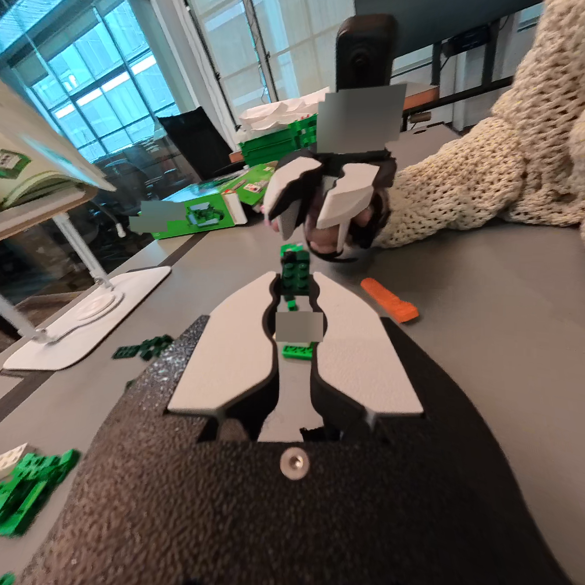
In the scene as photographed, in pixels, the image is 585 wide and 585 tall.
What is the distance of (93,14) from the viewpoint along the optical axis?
3.53 m

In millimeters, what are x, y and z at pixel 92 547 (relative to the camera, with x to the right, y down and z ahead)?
(-32, 41, 39)

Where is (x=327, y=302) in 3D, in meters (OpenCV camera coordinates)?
(0.014, 0.004, 0.103)

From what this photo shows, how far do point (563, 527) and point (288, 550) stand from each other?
5.60 inches

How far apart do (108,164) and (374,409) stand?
452.0 cm

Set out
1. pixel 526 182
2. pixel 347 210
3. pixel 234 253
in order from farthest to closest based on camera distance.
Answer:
1. pixel 234 253
2. pixel 526 182
3. pixel 347 210

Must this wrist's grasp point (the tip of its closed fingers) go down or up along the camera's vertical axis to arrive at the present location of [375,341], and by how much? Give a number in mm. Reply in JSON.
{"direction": "down", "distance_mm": 26}

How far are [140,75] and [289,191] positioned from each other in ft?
18.51

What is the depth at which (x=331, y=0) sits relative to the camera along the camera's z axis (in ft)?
9.84

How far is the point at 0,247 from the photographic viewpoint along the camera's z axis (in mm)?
2760

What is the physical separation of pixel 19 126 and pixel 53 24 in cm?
561.4

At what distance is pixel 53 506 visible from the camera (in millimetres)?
172

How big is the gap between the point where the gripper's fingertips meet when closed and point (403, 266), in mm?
176

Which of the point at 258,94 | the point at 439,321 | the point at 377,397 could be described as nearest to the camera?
the point at 377,397

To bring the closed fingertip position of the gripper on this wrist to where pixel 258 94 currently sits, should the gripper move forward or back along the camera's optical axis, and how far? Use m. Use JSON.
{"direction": "forward", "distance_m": 3.620}

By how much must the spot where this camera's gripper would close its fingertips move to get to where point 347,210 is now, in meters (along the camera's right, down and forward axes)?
(0.035, -0.044, 0.015)

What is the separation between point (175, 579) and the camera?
0.04 m

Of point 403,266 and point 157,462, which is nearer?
point 157,462

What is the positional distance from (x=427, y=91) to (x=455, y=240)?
30.16 inches

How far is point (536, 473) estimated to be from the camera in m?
0.12

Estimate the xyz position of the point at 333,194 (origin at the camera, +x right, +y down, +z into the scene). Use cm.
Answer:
(2.6, -6.2, 15.6)

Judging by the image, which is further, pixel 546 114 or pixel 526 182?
pixel 526 182

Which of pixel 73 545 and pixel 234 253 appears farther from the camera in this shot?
pixel 234 253

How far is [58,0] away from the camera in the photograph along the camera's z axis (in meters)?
3.07

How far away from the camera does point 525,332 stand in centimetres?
17.2

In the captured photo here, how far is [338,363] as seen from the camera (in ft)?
0.25

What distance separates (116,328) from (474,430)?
408 millimetres
